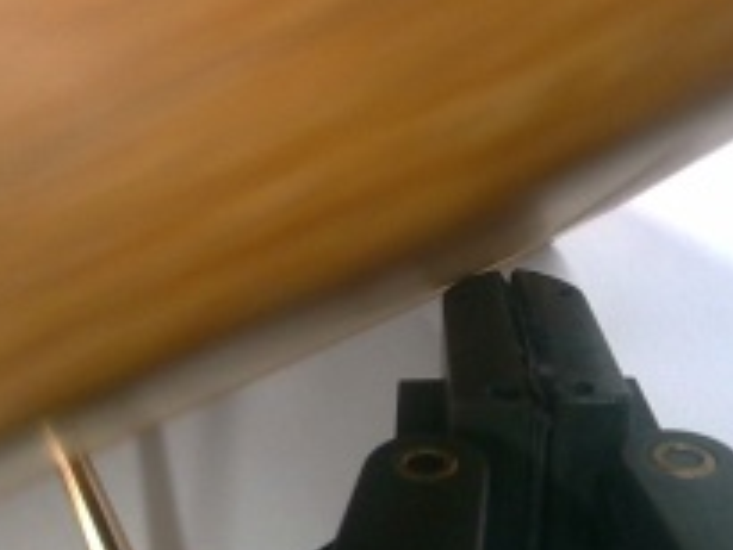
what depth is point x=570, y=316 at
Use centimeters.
approx. 9.7 centimeters

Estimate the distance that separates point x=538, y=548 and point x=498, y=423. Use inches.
approx. 0.6 inches

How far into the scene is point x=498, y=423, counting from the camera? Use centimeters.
approx. 7.9 centimeters

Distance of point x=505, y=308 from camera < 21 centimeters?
yep

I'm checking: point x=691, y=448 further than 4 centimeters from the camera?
yep

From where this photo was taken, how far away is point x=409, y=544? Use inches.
approx. 2.5 inches

